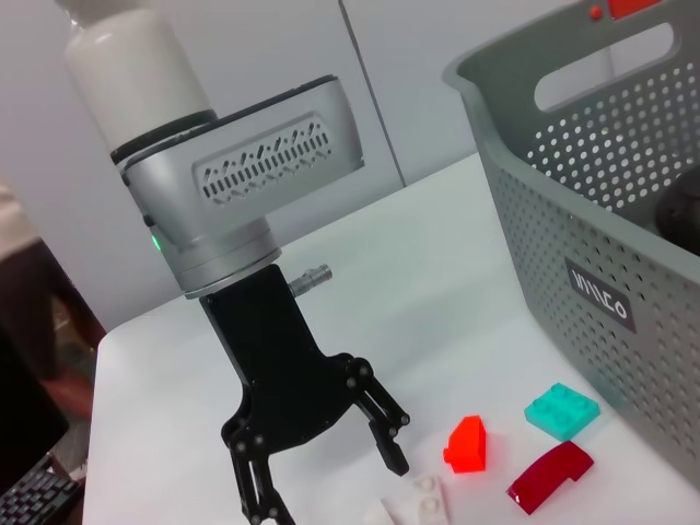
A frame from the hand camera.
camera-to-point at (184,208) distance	30.0 cm
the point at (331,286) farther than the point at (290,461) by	17.7 cm
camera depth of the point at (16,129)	64.0 cm
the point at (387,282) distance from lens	59.9 cm
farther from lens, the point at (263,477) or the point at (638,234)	the point at (263,477)
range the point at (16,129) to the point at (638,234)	58.8 cm
